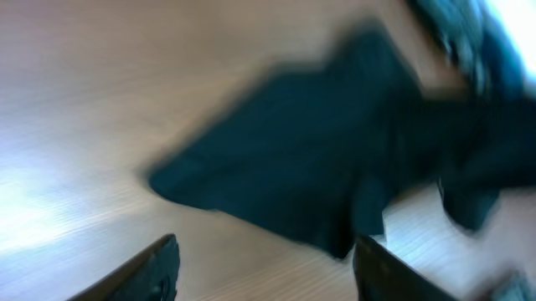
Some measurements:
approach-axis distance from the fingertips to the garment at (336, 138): 0.322 m
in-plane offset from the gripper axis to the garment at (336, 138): 0.107 m right and 0.098 m down
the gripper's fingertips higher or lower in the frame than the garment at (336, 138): lower
